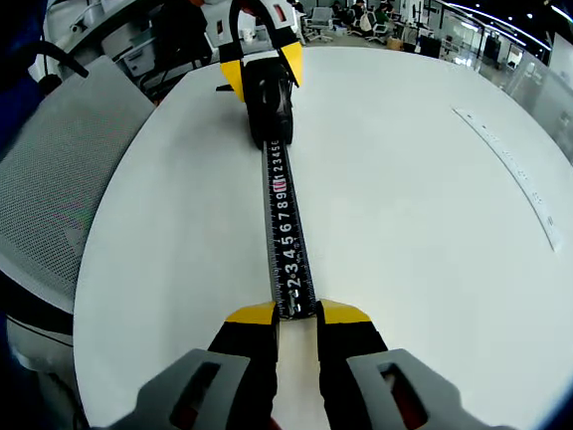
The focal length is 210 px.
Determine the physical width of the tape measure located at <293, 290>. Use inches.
1.0 in

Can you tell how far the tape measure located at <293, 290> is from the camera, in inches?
4.7 in

